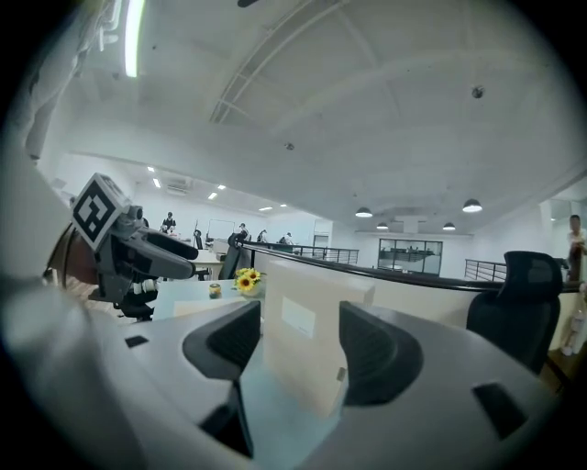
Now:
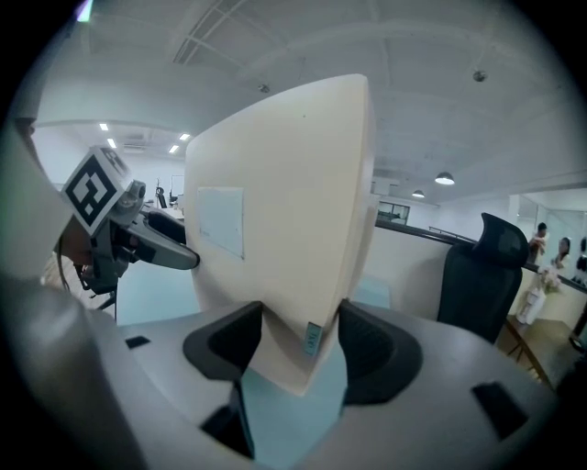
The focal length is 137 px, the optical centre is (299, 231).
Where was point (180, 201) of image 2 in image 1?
[215, 242]
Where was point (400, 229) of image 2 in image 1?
[422, 283]
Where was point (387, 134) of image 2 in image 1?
[407, 172]
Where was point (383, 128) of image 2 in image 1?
[402, 167]
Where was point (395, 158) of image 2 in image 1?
[419, 194]
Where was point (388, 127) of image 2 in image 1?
[406, 165]
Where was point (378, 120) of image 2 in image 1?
[396, 161]
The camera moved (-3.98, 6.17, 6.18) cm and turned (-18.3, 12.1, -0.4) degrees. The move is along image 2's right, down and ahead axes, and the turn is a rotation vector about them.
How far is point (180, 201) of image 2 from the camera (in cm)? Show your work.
Same point in image 1: (215, 242)
Lens distortion: too large to triangulate
Estimated depth ≈ 182.5 cm
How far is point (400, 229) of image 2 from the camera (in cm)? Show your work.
Same point in image 1: (422, 283)
Lens distortion: too large to triangulate
Estimated depth ≈ 52.5 cm
